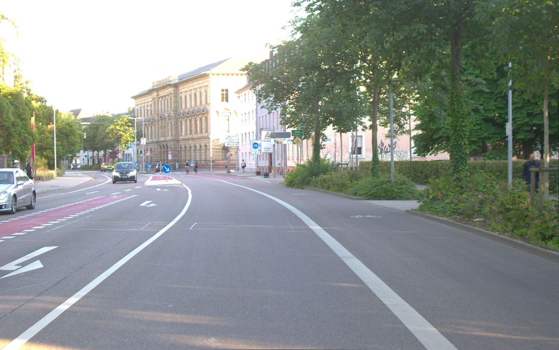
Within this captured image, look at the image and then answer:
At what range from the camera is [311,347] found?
8.22 metres

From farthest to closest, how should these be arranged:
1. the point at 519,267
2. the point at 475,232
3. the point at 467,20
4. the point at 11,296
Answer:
the point at 467,20 → the point at 475,232 → the point at 519,267 → the point at 11,296

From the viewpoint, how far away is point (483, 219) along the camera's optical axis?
75.3ft

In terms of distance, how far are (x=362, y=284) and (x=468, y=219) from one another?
12.0 m

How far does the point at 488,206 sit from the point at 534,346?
53.4 feet

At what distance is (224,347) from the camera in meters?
8.21

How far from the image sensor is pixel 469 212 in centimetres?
2488

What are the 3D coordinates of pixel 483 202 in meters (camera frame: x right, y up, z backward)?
(4.77, -0.72, -23.16)

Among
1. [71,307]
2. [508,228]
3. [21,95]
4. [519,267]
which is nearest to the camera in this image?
[71,307]

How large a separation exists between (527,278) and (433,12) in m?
14.7

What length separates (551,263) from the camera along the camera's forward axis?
49.7ft

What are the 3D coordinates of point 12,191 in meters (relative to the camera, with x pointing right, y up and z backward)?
(-8.01, -0.59, -30.21)

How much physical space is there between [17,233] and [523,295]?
13.0 meters

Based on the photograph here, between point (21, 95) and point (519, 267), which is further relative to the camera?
point (21, 95)

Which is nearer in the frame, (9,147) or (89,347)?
(89,347)

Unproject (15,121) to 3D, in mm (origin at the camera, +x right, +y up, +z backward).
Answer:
(-16612, 3148, -63191)

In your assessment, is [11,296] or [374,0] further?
[374,0]

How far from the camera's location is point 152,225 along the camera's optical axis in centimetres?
2317

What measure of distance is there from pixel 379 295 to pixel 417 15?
1633 cm

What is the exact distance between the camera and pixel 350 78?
40785 mm

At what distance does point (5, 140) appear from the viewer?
223 ft

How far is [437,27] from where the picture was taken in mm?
25105

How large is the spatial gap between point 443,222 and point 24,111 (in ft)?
152
